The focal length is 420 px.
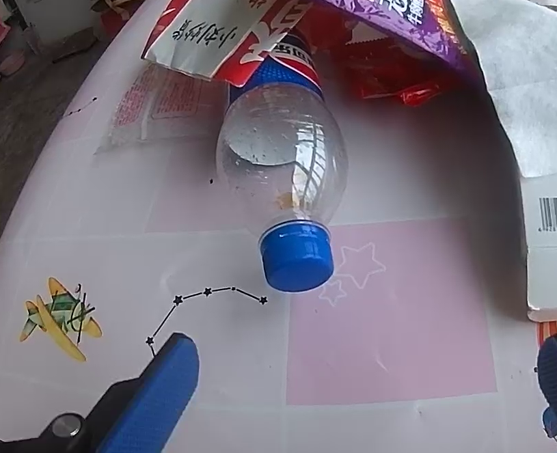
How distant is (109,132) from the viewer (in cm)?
33.6

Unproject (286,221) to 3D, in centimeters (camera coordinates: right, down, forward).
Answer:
(0.3, -0.2, 17.9)

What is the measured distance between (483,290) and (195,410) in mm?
153

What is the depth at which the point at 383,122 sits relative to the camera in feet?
0.886

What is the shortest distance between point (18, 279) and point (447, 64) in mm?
316

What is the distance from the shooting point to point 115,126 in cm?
33.9

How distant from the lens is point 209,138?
0.978 feet

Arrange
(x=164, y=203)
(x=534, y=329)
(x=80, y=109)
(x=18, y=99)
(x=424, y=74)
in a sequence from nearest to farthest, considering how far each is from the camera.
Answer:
(x=534, y=329) → (x=424, y=74) → (x=164, y=203) → (x=80, y=109) → (x=18, y=99)

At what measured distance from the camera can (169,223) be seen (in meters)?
0.260

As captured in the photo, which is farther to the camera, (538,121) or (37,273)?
(37,273)

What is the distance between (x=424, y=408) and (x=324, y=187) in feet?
0.360

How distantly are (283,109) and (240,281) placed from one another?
9.2cm

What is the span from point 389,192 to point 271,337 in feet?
0.349

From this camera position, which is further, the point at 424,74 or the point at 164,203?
the point at 164,203

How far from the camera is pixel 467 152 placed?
0.240 metres

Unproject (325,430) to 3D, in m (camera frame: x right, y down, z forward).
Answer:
(0.018, 0.090, 0.170)

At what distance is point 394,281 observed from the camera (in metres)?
0.204

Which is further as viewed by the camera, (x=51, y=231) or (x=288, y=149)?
(x=51, y=231)

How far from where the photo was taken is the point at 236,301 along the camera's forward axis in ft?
0.715

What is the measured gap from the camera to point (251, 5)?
256mm

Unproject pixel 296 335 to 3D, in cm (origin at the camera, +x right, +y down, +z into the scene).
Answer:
(0.8, 5.3, 19.9)

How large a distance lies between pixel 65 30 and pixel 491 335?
7.442 ft

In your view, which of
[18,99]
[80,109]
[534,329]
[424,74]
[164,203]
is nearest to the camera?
[534,329]
